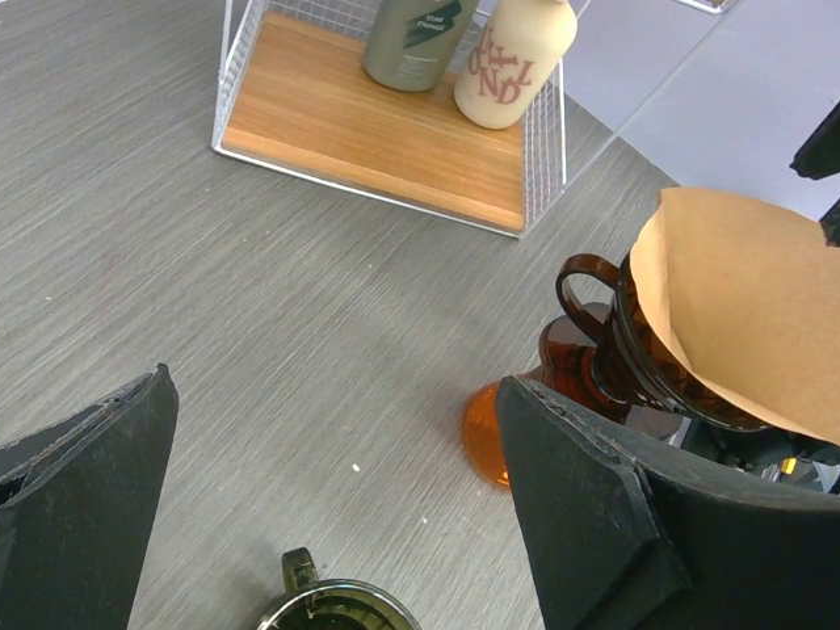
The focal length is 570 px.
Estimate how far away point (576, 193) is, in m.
0.604
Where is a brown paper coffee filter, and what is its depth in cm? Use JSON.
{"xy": [765, 307], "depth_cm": 26.3}
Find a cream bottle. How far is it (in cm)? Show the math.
Pixel: (525, 40)
Endpoints: (482, 36), (546, 79)
Size in the image = √((546 - 482)² + (79 - 36)²) = 77 px
True size ≈ 7.3 cm
Depth = focal length · true size / size in the image = 570 · 7.3 / 77 = 54.0 cm
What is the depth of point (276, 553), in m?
0.375
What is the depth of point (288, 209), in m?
0.497
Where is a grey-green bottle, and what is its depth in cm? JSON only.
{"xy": [418, 32], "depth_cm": 51.5}
